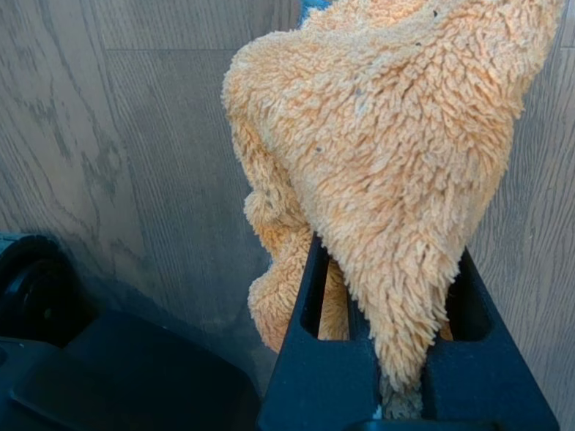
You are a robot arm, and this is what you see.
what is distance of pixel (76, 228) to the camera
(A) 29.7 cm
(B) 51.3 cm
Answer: B
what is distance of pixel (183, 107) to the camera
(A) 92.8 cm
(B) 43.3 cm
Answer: B
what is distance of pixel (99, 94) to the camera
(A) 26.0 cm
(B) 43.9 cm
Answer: B
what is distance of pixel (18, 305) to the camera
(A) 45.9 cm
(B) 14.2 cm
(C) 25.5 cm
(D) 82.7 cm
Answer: A
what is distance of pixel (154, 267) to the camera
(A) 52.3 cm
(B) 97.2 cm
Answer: A
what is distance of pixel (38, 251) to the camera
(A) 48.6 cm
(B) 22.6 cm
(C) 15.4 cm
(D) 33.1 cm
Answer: A
